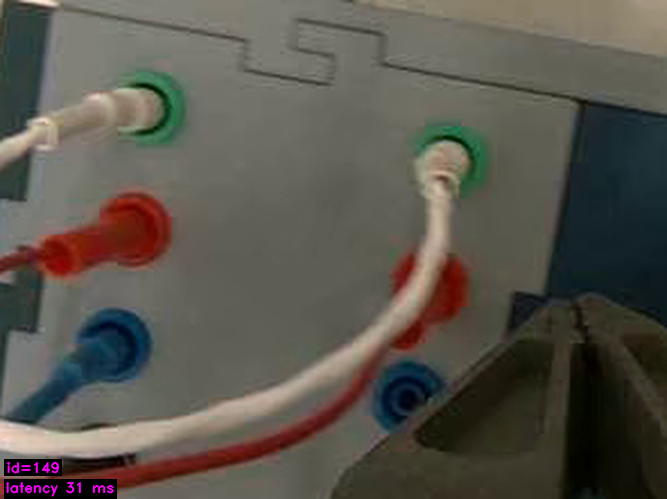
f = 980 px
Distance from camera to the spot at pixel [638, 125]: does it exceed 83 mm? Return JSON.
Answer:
{"answer": true}
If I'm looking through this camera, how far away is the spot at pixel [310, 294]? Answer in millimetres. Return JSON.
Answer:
{"answer_mm": 189}
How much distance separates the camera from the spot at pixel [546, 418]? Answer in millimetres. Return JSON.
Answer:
{"answer_mm": 95}
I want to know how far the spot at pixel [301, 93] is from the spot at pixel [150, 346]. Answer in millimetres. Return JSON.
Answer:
{"answer_mm": 57}
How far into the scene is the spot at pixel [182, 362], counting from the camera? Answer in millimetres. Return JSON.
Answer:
{"answer_mm": 197}
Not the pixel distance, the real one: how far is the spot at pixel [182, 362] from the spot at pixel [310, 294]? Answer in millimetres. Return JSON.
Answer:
{"answer_mm": 28}
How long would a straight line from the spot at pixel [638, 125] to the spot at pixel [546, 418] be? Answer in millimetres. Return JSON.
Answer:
{"answer_mm": 92}
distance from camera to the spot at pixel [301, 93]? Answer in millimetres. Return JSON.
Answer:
{"answer_mm": 183}
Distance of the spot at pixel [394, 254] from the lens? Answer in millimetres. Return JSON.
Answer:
{"answer_mm": 184}
